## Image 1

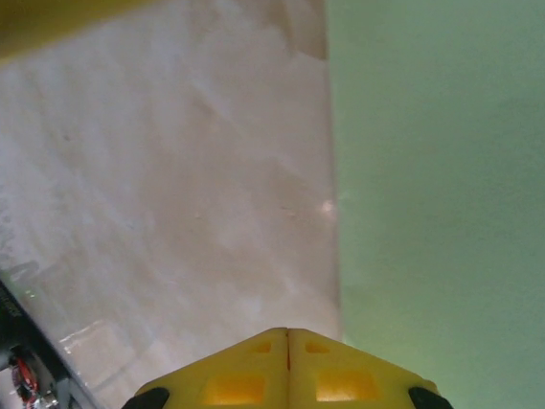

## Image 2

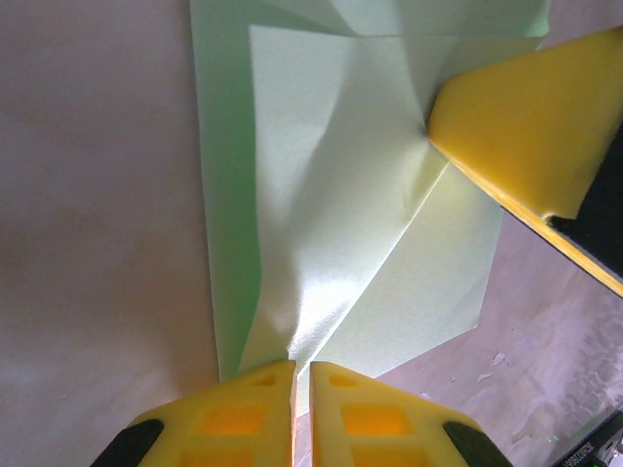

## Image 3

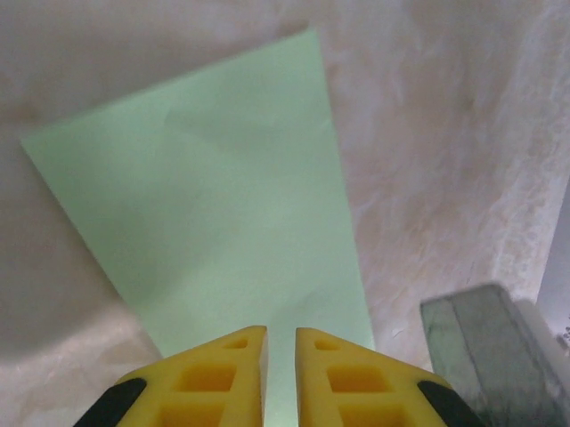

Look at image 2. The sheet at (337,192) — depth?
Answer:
Roughly 8.8 cm.
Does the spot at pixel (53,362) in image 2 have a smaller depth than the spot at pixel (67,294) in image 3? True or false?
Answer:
True.
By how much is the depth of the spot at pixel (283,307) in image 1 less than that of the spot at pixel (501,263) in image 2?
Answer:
2.4 cm.
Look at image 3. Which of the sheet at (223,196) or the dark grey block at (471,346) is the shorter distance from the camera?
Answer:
The dark grey block.
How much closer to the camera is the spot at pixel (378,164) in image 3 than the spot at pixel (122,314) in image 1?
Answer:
3.0 cm.
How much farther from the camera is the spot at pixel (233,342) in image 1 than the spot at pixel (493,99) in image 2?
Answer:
6.1 cm.
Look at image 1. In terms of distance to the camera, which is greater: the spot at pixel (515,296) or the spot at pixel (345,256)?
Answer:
The spot at pixel (345,256).
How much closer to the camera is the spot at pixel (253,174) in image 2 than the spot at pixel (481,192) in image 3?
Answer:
19.7 cm.
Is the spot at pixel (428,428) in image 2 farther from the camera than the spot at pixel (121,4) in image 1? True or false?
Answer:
False.
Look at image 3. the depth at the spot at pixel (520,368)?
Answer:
Roughly 7.3 cm.
